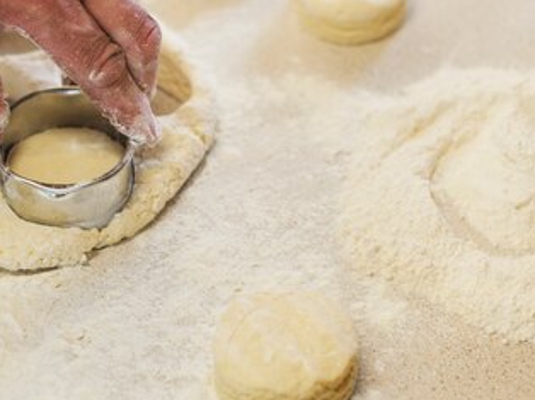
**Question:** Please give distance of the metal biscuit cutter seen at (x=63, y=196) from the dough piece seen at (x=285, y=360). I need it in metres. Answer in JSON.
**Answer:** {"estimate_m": 0.146}

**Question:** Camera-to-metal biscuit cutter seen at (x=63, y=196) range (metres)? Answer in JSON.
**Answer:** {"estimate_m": 0.851}

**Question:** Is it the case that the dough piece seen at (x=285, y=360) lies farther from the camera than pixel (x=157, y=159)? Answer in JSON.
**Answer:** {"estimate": false}

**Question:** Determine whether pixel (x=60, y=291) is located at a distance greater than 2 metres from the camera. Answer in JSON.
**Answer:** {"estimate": false}

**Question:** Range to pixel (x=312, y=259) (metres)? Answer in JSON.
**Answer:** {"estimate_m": 0.873}

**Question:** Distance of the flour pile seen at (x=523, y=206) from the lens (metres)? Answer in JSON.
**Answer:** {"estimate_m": 0.871}

